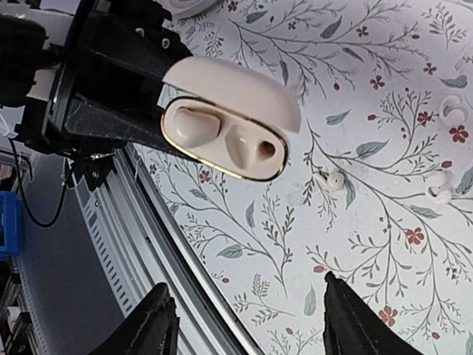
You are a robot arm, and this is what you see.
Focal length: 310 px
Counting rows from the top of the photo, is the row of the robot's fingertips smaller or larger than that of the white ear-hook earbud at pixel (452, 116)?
The row number is larger for the robot's fingertips.
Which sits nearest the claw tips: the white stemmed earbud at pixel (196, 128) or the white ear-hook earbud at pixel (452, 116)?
It's the white stemmed earbud.
